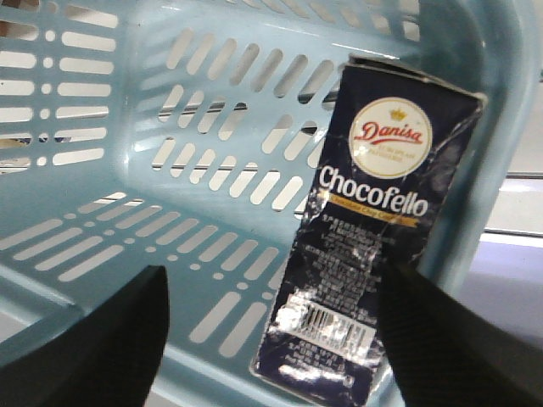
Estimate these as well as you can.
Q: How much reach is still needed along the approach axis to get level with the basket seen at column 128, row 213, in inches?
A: 7.2 in forward.
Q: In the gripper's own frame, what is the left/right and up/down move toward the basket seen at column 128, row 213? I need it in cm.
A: The gripper should go 10.4 cm left and 5.7 cm down.
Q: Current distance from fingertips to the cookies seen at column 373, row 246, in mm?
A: roughly 34 mm
